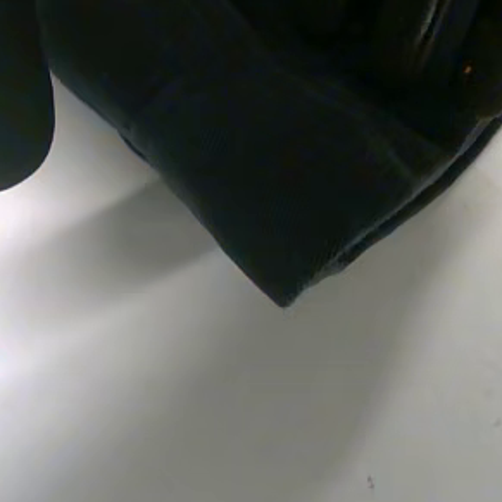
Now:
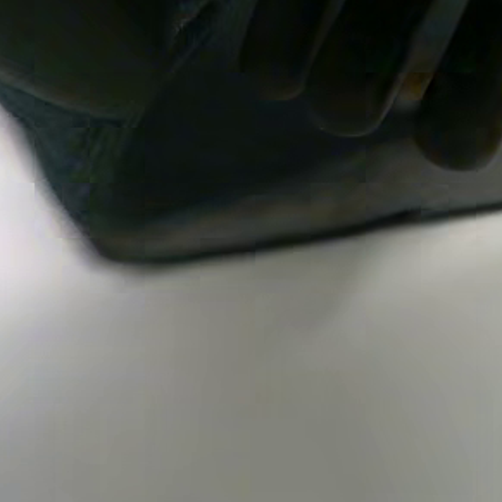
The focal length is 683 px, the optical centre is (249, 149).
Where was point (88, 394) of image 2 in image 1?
out of view
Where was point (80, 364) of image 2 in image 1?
out of view
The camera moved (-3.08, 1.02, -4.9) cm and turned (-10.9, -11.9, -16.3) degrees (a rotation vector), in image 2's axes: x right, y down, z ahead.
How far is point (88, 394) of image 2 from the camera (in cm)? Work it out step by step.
Match in image 1: out of view, so can't triangulate
Depth: about 16.2 cm
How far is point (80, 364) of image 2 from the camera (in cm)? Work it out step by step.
Match in image 1: out of view, so can't triangulate
Depth: about 16.5 cm
